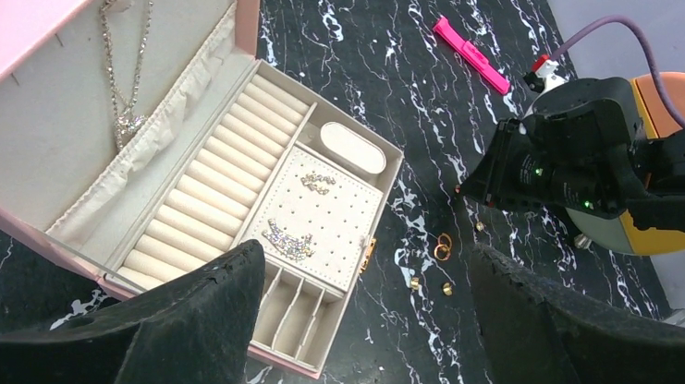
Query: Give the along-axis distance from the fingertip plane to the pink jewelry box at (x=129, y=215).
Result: 0.088 metres
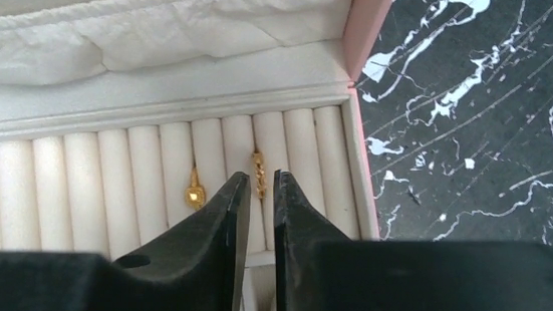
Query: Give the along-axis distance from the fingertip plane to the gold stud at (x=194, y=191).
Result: 0.016 metres
